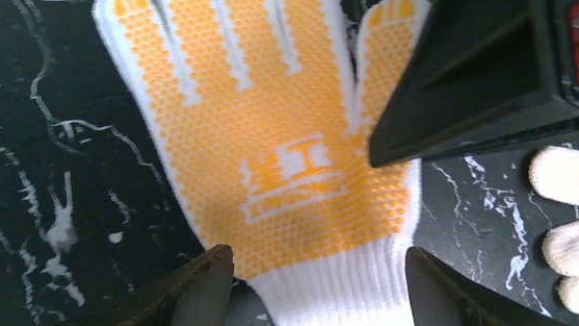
fingertip-to-yellow glove at (205,77) lateral offset	Left 55 millimeters.
